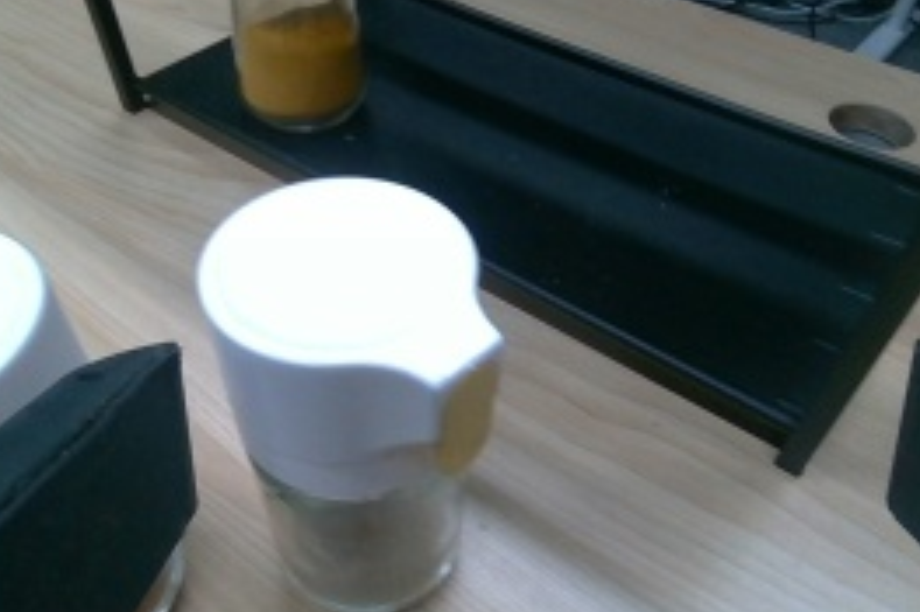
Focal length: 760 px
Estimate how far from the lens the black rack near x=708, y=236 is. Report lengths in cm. 35.0 cm
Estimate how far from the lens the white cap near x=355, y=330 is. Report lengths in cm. 14.8 cm
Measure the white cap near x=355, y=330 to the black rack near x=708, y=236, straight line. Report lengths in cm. 24.6 cm
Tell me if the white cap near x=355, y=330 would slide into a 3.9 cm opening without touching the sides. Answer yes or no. no
